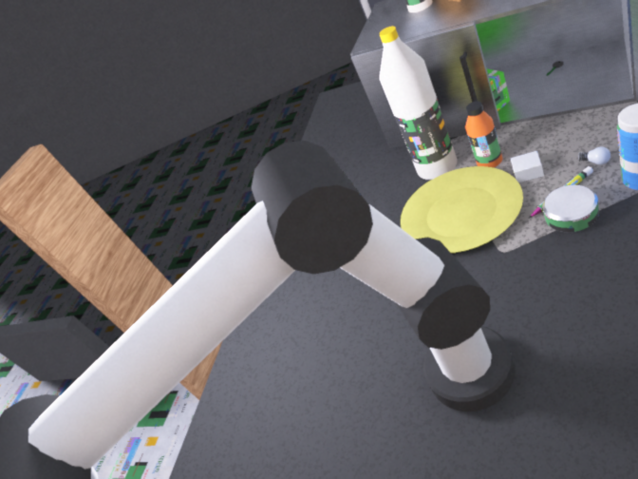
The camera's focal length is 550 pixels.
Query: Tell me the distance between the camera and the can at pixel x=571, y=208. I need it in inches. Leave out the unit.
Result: 33.9
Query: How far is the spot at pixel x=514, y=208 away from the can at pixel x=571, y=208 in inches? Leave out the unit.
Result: 4.2
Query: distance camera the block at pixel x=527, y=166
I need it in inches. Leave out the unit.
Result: 38.7
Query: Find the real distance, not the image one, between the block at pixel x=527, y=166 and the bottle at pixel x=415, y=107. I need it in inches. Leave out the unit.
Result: 9.2
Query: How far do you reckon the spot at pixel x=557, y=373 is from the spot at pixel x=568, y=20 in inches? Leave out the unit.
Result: 33.2
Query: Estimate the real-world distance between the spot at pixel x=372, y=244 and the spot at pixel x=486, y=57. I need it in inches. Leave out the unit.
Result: 36.9
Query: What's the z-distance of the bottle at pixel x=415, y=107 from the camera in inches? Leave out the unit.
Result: 40.0
